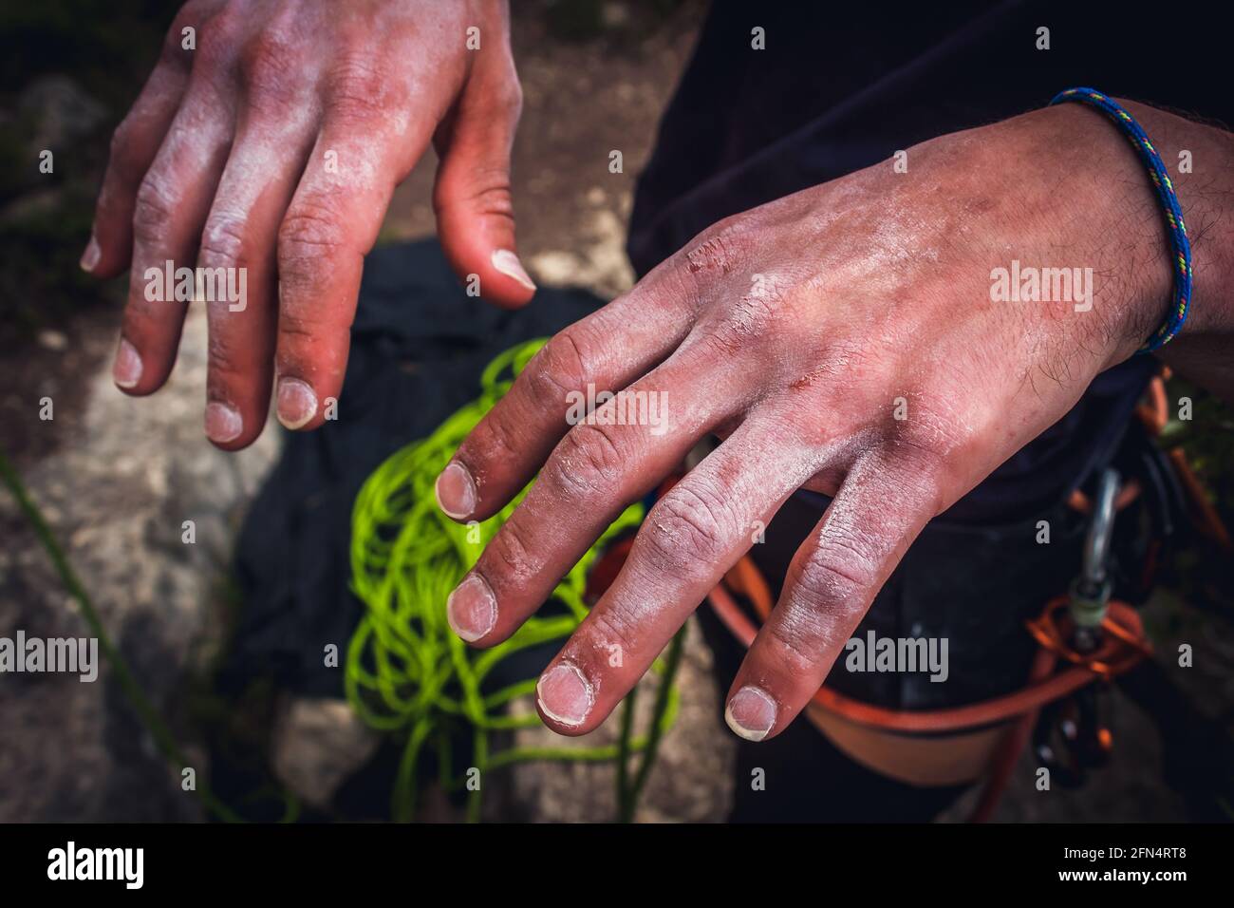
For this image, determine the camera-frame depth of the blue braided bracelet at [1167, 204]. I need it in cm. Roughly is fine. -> Roughly 21 centimetres.
